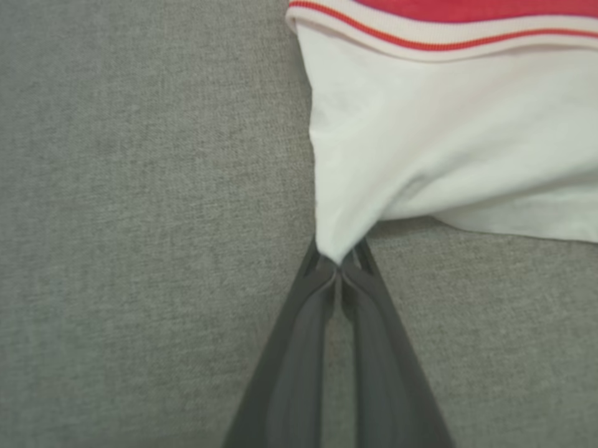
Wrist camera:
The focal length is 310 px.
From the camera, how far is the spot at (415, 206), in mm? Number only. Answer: 93
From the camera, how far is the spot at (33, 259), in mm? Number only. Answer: 111
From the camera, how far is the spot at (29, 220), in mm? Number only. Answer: 115
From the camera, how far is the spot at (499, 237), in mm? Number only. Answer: 102
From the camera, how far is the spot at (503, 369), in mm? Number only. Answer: 95
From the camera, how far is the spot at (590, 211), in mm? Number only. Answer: 97
